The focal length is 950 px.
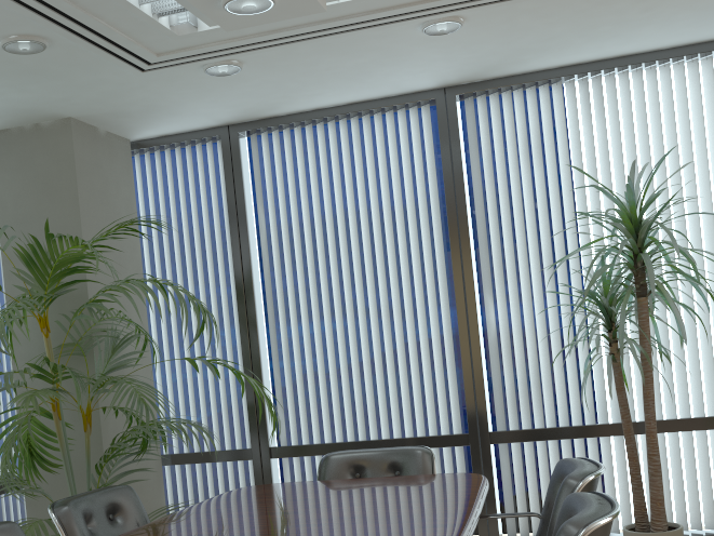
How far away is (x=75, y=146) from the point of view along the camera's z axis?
6.05 meters

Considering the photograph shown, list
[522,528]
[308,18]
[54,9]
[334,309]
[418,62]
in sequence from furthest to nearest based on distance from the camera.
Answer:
1. [334,309]
2. [522,528]
3. [418,62]
4. [308,18]
5. [54,9]

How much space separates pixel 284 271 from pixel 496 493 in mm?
2095

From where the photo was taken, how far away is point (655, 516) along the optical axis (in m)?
5.13

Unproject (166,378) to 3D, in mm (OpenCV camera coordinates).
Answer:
(-1386, 806, 6854)

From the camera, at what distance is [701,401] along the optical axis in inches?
233

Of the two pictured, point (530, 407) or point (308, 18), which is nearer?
point (308, 18)

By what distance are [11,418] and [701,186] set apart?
14.4ft

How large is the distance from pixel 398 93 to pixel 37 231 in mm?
2503

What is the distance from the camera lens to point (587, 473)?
3620mm

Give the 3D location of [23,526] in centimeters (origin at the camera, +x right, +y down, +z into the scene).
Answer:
(-165, 128, 456)

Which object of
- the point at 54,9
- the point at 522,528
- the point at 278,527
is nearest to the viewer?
the point at 278,527

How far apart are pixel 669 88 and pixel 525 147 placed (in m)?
0.93

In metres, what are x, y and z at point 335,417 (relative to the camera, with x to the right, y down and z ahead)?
(-0.15, 1.03, 6.52)

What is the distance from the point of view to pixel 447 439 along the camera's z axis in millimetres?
6226

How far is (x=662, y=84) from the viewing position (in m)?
6.13

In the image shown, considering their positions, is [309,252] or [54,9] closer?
[54,9]

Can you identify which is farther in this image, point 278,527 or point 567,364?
point 567,364

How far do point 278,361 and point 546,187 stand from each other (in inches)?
84.5

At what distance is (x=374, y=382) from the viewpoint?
6503 millimetres

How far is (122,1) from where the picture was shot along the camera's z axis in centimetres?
426

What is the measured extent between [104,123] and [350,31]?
2102mm

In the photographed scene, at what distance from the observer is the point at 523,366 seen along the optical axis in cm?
621
